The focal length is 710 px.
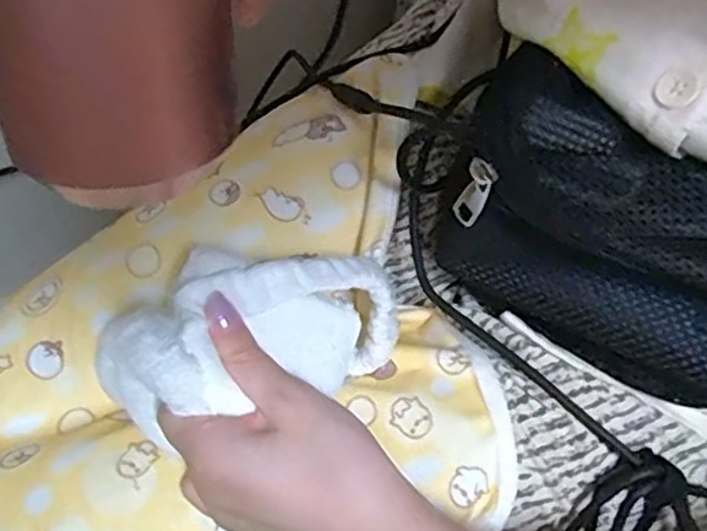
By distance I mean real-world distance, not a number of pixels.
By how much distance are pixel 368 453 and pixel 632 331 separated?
0.13 m

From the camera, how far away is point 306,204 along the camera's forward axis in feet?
1.24

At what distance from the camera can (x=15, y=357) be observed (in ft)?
1.20

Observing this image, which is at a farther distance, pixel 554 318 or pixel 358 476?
pixel 554 318

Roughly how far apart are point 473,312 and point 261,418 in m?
0.14

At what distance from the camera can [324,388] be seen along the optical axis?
1.028ft

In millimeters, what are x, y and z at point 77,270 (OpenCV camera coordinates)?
(-152, 3, 387)

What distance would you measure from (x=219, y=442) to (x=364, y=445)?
0.05 m

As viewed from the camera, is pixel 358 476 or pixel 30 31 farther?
pixel 358 476

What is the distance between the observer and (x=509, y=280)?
342 mm

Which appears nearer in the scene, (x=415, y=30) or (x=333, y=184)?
(x=333, y=184)

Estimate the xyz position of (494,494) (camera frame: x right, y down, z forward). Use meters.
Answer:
(0.064, 0.104, 0.324)

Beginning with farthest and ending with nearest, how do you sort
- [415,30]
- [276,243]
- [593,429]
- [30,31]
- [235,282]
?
[415,30] > [276,243] > [593,429] > [235,282] > [30,31]

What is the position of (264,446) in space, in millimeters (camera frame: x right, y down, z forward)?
(-33, 67, 262)

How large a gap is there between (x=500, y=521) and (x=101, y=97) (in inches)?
9.67

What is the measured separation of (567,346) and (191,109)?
218 millimetres

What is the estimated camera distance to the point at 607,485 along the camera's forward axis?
1.068 ft

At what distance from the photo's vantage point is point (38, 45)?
18.7 centimetres

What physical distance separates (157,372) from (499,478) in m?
0.16

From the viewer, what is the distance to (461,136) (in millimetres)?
341

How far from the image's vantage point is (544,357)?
1.124 feet

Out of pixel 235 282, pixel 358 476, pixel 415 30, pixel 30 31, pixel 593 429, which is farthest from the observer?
pixel 415 30

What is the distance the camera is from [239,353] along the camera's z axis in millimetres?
284
